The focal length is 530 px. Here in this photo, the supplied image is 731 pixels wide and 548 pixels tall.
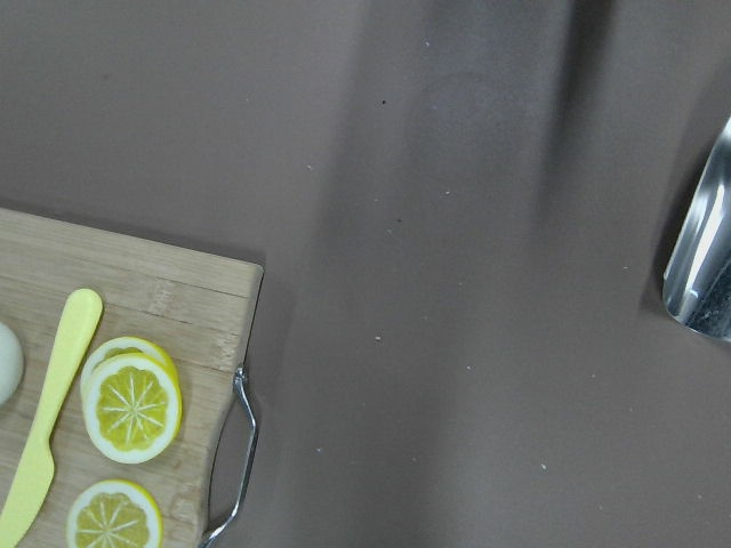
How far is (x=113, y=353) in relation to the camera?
0.308m

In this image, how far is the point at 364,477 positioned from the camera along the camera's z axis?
313 mm

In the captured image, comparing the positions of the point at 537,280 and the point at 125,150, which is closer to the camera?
the point at 537,280

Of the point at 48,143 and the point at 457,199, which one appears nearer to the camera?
the point at 457,199

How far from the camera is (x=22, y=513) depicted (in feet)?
1.020

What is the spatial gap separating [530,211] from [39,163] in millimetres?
318

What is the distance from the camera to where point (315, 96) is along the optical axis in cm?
32.9

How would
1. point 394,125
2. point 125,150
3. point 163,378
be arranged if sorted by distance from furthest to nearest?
point 125,150, point 394,125, point 163,378

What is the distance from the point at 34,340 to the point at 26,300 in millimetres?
25

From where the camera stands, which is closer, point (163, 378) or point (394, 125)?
point (163, 378)

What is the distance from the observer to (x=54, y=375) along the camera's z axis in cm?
31.4

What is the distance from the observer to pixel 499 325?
1.011 ft

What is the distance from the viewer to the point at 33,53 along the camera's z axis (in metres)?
0.356

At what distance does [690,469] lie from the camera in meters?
0.291

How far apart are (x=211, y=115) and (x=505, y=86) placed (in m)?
0.183

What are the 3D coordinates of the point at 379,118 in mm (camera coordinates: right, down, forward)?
(8, -95, 324)

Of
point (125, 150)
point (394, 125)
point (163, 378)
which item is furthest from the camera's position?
point (125, 150)

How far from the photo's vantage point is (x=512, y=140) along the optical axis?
1.027 ft

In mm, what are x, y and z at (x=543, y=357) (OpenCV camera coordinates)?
(101, 49, 304)

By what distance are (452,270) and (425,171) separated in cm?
6.2

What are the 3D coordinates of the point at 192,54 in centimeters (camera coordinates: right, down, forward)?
(-11.3, -14.1, 34.1)

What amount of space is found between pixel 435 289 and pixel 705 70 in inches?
7.85

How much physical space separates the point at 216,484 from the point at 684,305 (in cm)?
28.9
